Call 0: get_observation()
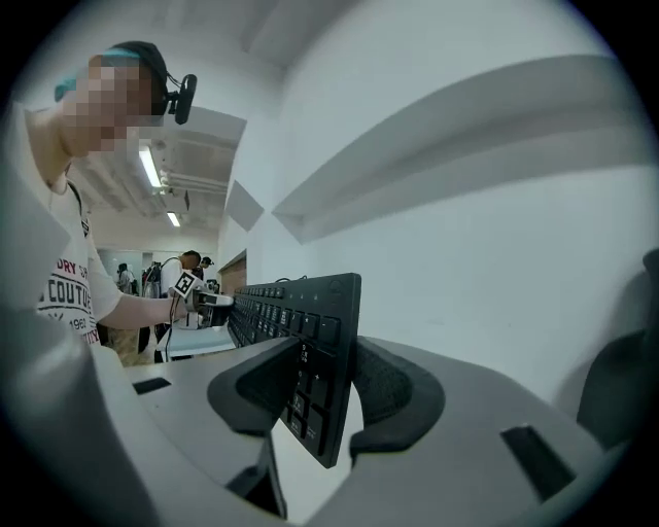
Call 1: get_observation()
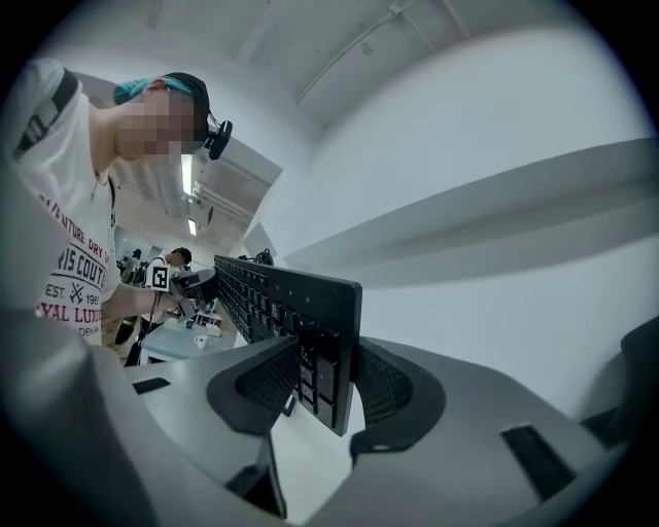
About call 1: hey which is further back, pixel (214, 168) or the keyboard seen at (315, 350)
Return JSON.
{"estimate": "pixel (214, 168)"}
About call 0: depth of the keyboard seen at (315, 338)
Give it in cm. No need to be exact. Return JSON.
{"estimate_cm": 10}
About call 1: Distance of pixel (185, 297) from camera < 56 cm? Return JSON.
{"estimate": true}
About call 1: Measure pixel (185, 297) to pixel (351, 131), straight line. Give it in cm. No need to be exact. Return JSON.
{"estimate_cm": 118}
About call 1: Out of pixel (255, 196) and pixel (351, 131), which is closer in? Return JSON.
{"estimate": "pixel (351, 131)"}
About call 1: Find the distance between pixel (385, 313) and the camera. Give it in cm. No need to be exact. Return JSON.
{"estimate_cm": 45}
